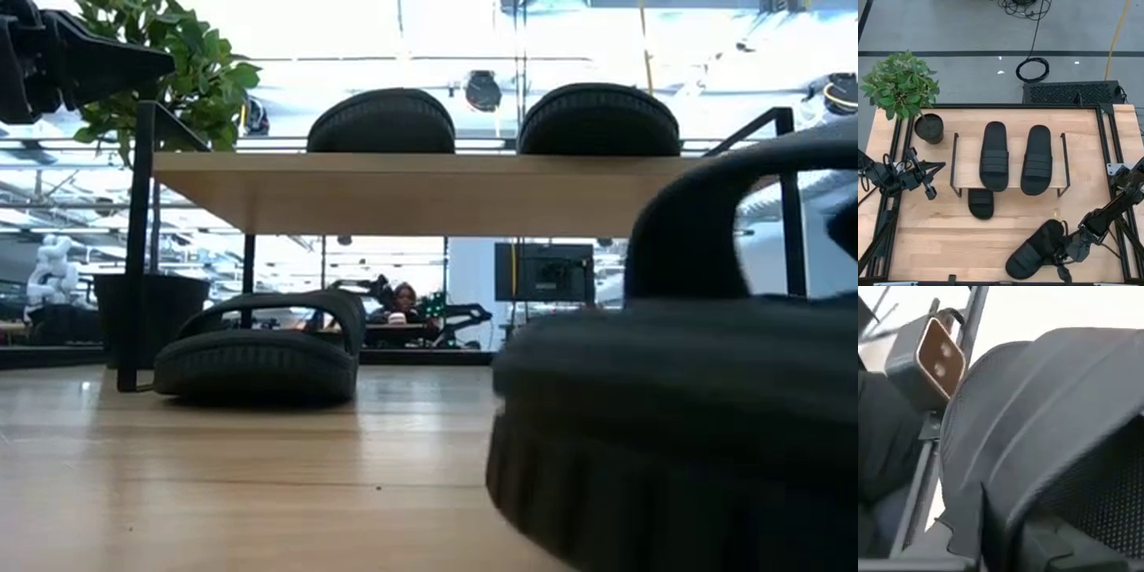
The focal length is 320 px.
### depth from camera for the strap at pixel 985,458
In cm, please.
Depth: 10 cm.

### depth from camera for the point at 1041,415
In cm, please.
Depth: 10 cm.

### depth from camera for the point at 925,329
In cm, please.
Depth: 19 cm.

### depth from camera for the point at 921,347
In cm, please.
Depth: 18 cm.

### depth from camera for the point at 985,303
In cm, please.
Depth: 27 cm.

